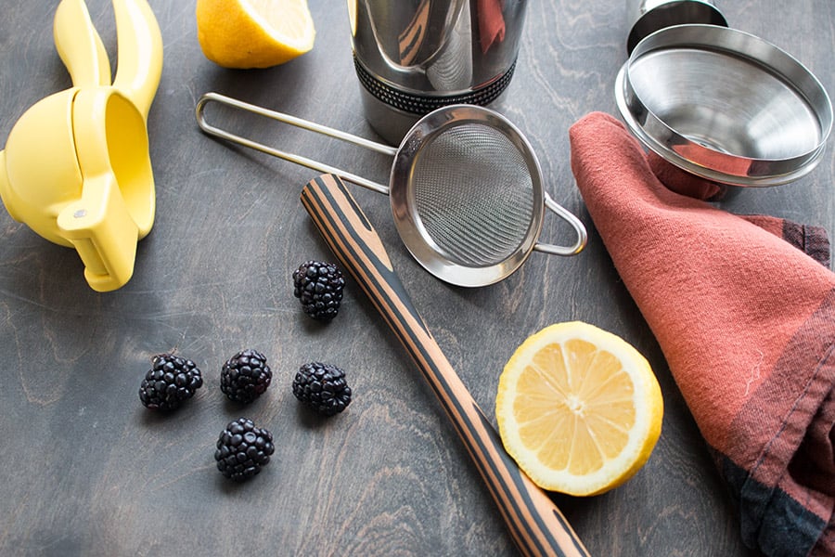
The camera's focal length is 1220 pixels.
(1) From this photo, how wide is the blackberry located at (169, 382)? Use inches.
Solution: 0.8 inches
(2) What is the depth value of the blackberry located at (169, 382)? Use inches.
Solution: 18.6 inches
(3) Which object, the halved lemon located at (579, 408) or the fine mesh strainer, has more distance to the camera?
Solution: The fine mesh strainer
